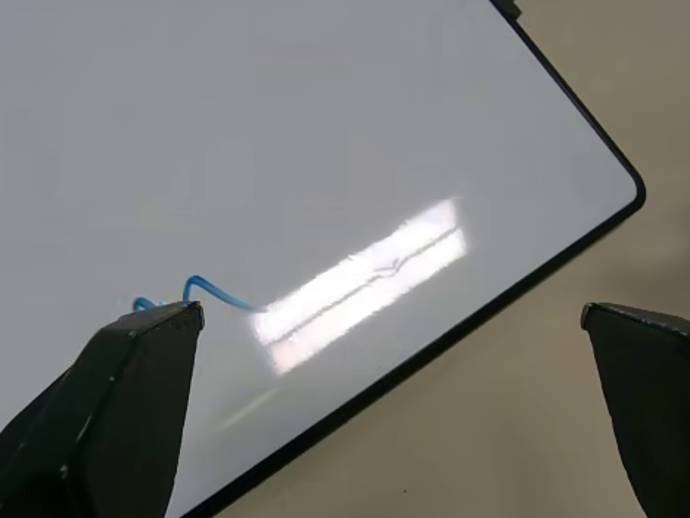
**Question:** The point at (356, 14) is further than the point at (305, 222) by how much? Answer in a sentence.
**Answer:** That's about 0.046m.

**Question:** Distance of the point at (159, 92) from camera < 0.085m? True or false?
**Answer:** false

**Question:** distance camera the point at (351, 67)
Answer in a sentence.
**Answer:** I'd estimate 0.240m.

**Question:** What's the extra depth of the point at (117, 194) beyond the point at (639, 415)? Answer in a sentence.
**Answer:** The point at (117, 194) is farther by 0.107m.

**Question:** If I'm looking through this camera, how far away is the point at (497, 65)? Answer in a sentence.
**Answer:** I'd estimate 0.263m.

